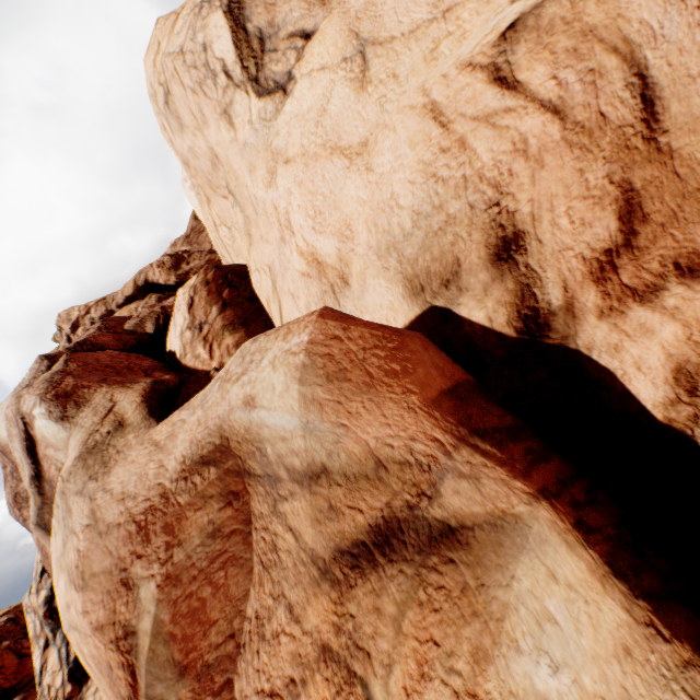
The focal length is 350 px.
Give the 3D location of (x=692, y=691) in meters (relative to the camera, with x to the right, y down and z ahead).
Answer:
(2.25, 2.25, 2.30)

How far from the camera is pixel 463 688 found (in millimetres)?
2992

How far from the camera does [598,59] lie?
3.36m

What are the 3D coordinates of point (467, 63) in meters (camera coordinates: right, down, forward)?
(1.32, -3.21, 3.93)

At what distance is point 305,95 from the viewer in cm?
631

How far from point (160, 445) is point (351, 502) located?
291 centimetres

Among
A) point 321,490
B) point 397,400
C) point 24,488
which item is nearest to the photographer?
point 397,400

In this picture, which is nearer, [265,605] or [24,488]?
[265,605]

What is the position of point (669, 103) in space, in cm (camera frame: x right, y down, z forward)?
(285, -220, 312)

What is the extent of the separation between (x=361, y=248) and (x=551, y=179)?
238 centimetres

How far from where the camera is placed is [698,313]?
2990 millimetres

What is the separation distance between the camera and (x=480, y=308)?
3840 millimetres

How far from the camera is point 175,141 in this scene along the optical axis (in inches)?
403

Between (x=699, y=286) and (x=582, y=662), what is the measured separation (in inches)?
124

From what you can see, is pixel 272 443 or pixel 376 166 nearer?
pixel 272 443

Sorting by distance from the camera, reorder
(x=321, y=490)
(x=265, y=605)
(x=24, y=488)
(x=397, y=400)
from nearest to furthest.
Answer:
(x=397, y=400) < (x=321, y=490) < (x=265, y=605) < (x=24, y=488)

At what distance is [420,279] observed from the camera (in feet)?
14.1

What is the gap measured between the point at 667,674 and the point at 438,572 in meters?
1.61

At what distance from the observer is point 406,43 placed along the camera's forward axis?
5.27m

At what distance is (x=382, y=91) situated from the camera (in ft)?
17.8

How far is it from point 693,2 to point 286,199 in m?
5.17

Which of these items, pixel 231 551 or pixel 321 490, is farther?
pixel 231 551

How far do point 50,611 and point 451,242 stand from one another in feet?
62.3
